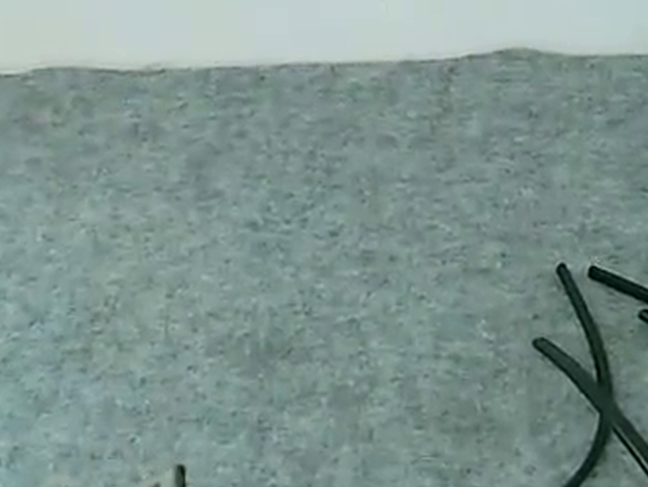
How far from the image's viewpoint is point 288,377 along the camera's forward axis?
36.5 cm

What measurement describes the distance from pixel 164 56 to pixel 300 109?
0.134m

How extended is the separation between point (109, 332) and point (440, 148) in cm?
19.3

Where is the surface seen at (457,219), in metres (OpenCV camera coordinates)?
(0.063, -0.011, 0.427)

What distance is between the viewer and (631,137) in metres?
0.452

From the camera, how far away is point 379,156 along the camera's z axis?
0.469 metres

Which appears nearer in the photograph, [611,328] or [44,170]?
[611,328]

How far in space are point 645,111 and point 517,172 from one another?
0.248ft

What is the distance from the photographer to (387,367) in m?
0.360

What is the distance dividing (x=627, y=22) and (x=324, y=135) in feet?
0.584

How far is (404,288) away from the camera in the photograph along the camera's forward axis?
396 millimetres

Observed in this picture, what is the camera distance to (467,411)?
0.333 meters

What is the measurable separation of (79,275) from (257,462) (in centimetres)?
15.0

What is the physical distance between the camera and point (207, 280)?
417 mm

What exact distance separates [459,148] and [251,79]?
13.8cm

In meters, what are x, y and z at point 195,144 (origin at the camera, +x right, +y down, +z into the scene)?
(-0.071, -0.054, 0.497)

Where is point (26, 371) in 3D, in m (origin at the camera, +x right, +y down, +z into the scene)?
(-0.132, 0.057, 0.385)

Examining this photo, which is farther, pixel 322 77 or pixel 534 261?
pixel 322 77

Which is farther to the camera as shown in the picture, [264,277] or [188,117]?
[188,117]

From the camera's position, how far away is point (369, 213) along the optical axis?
0.439m

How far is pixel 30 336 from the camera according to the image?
0.402 metres
